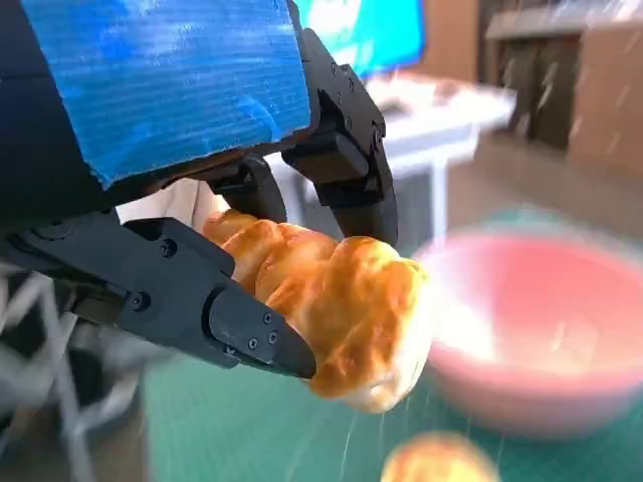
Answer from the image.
- distance from the surface at column 597, row 26 to the pink bowl at pixel column 543, row 332 (millimeters)? Number only.
= 2439
- Okay, the surface at column 597, row 26 versus the pink bowl at pixel column 543, row 332: which one's closer to the camera?
= pink bowl at pixel column 543, row 332
- Tell me how far into the scene the surface at column 348, row 285 sits, measured from the camera. Report lengths in millimeters. Number only.
= 121
